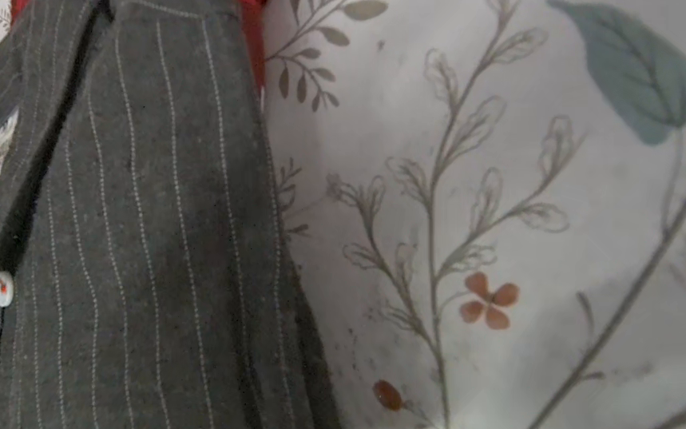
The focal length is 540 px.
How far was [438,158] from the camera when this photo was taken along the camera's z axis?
0.142m

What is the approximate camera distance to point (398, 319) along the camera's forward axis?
144mm

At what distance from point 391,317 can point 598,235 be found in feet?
0.155

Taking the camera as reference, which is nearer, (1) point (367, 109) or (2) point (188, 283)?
(2) point (188, 283)

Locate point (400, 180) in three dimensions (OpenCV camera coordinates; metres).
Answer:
(0.013, -0.008, 0.146)

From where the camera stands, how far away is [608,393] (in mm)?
121

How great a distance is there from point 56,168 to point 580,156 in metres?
0.129

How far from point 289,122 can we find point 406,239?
0.050 metres

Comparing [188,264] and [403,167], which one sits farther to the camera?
[403,167]

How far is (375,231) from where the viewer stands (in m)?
0.149

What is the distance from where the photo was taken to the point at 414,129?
0.145 meters

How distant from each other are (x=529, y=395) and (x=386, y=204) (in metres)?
0.051

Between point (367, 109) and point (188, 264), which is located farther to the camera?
point (367, 109)

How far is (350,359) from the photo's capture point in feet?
0.492

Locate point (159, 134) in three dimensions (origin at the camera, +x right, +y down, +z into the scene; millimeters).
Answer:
(-45, -19, 126)

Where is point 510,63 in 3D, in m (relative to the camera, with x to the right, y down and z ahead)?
(0.035, -0.031, 0.135)

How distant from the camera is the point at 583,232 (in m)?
0.125

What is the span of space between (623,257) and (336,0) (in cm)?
9.4

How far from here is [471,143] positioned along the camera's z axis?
5.42 inches

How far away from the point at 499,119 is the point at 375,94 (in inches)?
1.27

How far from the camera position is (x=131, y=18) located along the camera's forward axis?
12.9 cm
